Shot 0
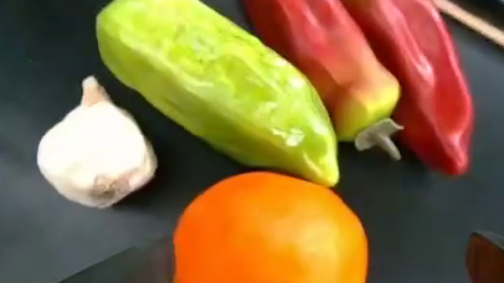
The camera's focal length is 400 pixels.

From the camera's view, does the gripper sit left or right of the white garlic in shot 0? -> right
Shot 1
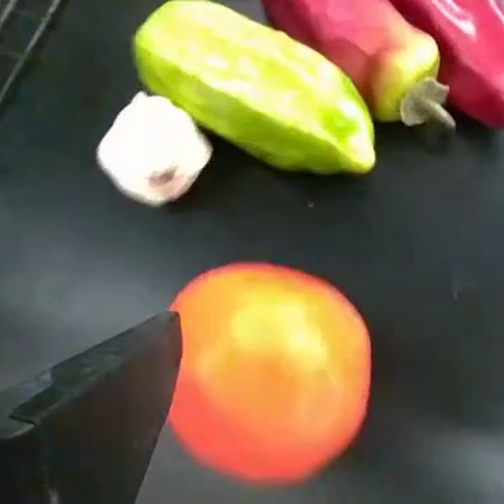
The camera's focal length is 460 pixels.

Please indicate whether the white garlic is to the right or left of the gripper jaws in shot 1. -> left
